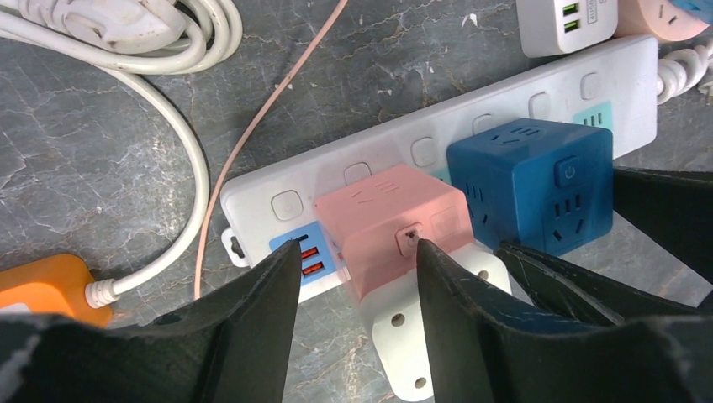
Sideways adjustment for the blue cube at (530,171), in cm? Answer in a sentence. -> Compared with the fingertips, the blue cube at (530,171) sits off to the side by 7.9 cm to the right.
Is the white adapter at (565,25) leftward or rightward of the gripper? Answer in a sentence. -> To bring the tool in line with the white adapter at (565,25), nudge it right.
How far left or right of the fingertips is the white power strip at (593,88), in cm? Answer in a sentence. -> The TCP must translate sideways to align with the white power strip at (593,88), by 15.4 cm to the right.
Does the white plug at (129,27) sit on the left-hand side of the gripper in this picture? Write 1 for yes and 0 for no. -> 1
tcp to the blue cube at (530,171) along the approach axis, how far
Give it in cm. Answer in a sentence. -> The forward distance from the fingertips along the tool axis to the blue cube at (530,171) is 3.5 cm.
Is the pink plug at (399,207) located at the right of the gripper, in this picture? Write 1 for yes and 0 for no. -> 1
